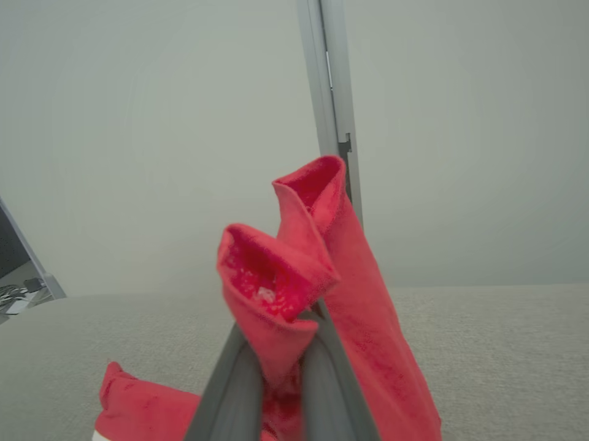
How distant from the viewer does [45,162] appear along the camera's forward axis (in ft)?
2.51

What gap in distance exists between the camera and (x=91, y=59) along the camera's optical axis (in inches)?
24.64

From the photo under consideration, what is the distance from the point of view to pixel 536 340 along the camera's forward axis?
0.24 metres

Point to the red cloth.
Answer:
(308, 270)

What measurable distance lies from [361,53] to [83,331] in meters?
0.59

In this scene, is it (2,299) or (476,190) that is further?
(2,299)

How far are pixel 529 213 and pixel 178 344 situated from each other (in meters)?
0.60

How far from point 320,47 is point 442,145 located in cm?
26.5

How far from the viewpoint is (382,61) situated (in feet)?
1.70

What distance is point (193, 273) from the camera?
796 mm

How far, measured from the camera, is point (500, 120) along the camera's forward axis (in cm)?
50.8

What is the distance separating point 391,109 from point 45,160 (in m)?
0.85

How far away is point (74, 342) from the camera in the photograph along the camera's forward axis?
35.4cm

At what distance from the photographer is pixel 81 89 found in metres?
0.66

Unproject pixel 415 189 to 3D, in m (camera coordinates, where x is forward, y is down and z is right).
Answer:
(0.582, -0.056, 0.224)

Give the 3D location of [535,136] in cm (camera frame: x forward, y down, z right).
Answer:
(50.4, -13.3, 38.1)

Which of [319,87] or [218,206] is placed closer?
[319,87]

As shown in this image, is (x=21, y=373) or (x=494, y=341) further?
(x=21, y=373)
